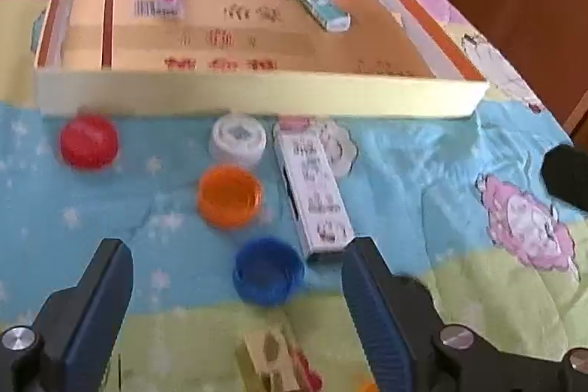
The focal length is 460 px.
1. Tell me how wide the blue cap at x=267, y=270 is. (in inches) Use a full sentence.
The estimated width of the blue cap at x=267, y=270 is 1.2 inches.
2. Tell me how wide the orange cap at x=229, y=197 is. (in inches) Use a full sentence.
The estimated width of the orange cap at x=229, y=197 is 1.2 inches.
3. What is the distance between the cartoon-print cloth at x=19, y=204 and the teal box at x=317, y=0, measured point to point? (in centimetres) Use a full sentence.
The distance of the cartoon-print cloth at x=19, y=204 from the teal box at x=317, y=0 is about 27.7 centimetres.
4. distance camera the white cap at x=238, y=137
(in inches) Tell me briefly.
The depth of the white cap at x=238, y=137 is 9.5 inches.
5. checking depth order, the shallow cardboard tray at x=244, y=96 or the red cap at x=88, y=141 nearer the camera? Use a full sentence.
Between the shallow cardboard tray at x=244, y=96 and the red cap at x=88, y=141, the one more in the foreground is the red cap.
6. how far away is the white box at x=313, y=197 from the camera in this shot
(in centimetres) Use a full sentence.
The white box at x=313, y=197 appears at a camera distance of 22.3 centimetres.
